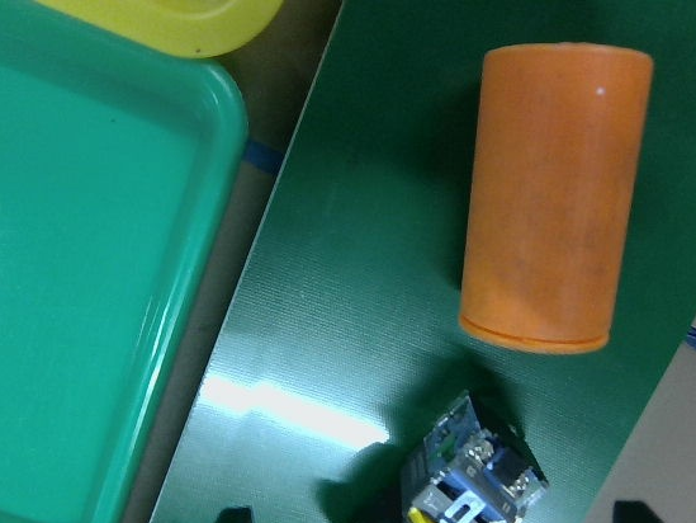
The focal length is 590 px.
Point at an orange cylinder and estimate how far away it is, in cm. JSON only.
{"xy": [562, 108], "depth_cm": 14.7}
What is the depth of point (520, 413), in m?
0.21
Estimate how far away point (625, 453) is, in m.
0.29
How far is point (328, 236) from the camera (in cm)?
19.1
